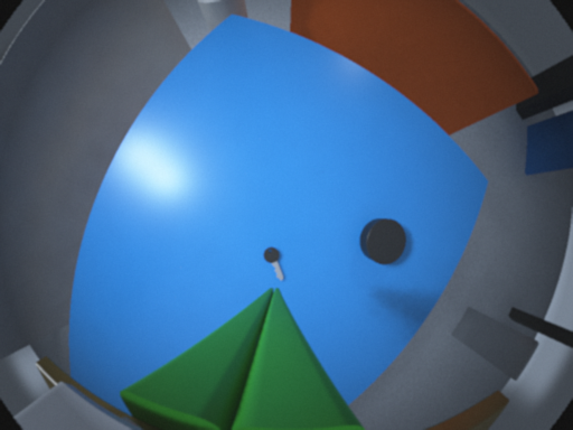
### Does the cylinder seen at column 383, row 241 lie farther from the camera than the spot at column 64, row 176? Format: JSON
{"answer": false}

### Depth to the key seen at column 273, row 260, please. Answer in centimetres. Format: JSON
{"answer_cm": 23.9}

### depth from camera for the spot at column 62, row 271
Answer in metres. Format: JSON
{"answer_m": 0.372}

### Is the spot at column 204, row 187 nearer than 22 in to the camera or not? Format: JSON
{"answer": true}

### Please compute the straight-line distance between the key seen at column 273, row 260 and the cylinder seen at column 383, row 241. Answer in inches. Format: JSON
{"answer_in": 5.0}

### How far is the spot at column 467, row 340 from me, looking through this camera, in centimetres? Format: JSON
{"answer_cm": 97.3}

